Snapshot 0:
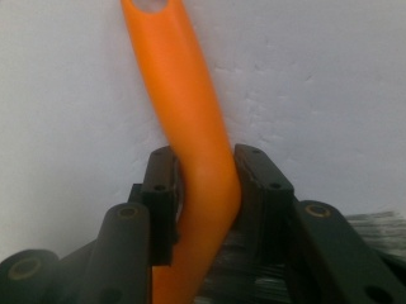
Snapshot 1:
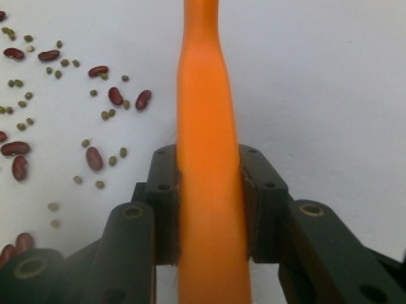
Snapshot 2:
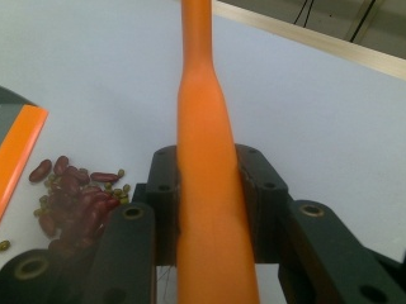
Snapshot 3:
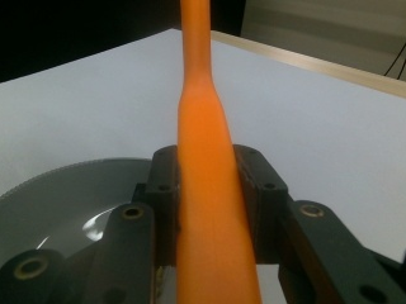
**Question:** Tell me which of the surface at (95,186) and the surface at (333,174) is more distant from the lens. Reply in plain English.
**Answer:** Probably the surface at (333,174).

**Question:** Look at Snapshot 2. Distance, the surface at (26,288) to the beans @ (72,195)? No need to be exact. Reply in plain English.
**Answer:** roughly 4 inches

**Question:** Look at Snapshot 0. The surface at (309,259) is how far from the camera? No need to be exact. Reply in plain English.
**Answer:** Approximately 2 inches.

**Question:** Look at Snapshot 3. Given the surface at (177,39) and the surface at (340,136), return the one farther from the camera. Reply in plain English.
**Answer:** The surface at (177,39) is the farther one.

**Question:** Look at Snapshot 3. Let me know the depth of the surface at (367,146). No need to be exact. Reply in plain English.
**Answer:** That's 10 inches.

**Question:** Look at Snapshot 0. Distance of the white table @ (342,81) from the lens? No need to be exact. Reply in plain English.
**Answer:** Looks like 4 inches.

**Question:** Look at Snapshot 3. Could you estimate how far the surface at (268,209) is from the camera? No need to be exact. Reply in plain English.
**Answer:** I'd say 3 inches.

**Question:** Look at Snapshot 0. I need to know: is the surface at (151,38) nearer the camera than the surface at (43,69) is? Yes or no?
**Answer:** yes

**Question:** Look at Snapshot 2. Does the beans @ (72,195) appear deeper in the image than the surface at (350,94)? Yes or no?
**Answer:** no

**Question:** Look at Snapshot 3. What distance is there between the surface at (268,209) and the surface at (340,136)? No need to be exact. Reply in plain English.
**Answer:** 9 inches or so.

